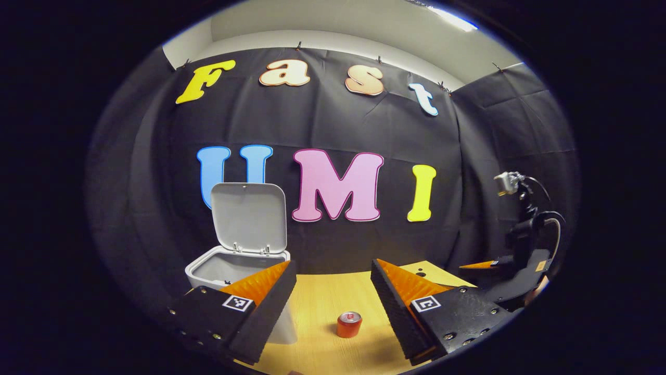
Prompt: Please report the distance between the lens and the surface at column 368, row 206.
Response: Relative to the camera, the surface at column 368, row 206 sits at a depth of 66.7 centimetres.

Prompt: What's the spatial distance between the surface at column 372, row 69 and the surface at column 322, row 115?
Response: The Euclidean distance from the surface at column 372, row 69 to the surface at column 322, row 115 measures 47.1 centimetres.

Prompt: distance camera the surface at column 387, row 196
Response: From the viewpoint of this photo, the surface at column 387, row 196 is 68.2 centimetres away.

Prompt: Which of the surface at column 475, row 204 and the surface at column 243, row 124 is the camera farther from?
Response: Out of the surface at column 475, row 204 and the surface at column 243, row 124, the one further from the camera is the surface at column 475, row 204.

Prompt: Tell me if the surface at column 322, row 115 is nearer to the camera than 100 centimetres. Return a boolean.
Response: true

Prompt: Give me the range from the camera to the surface at column 372, row 69.
Response: In camera coordinates, the surface at column 372, row 69 has a depth of 64.1 centimetres.

